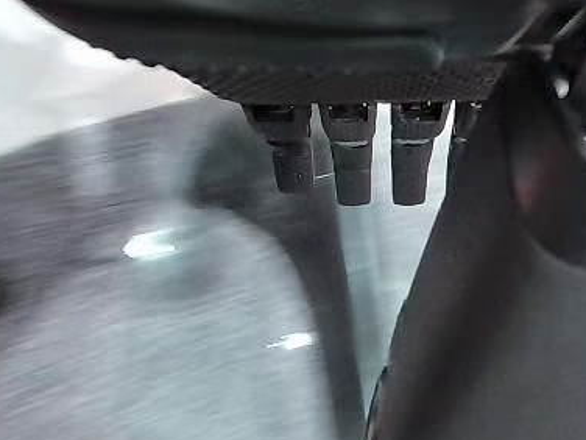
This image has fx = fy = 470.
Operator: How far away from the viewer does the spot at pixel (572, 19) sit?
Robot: Approx. 50 millimetres.
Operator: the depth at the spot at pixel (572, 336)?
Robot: Approx. 57 millimetres.
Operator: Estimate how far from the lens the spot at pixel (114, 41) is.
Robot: Approx. 67 millimetres.
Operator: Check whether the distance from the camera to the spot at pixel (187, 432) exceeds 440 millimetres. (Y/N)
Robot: Y.
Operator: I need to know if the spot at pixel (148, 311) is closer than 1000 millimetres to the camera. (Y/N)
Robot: Y.
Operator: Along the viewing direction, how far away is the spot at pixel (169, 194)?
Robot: Approx. 650 millimetres.
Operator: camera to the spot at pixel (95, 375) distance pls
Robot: Approx. 624 millimetres.
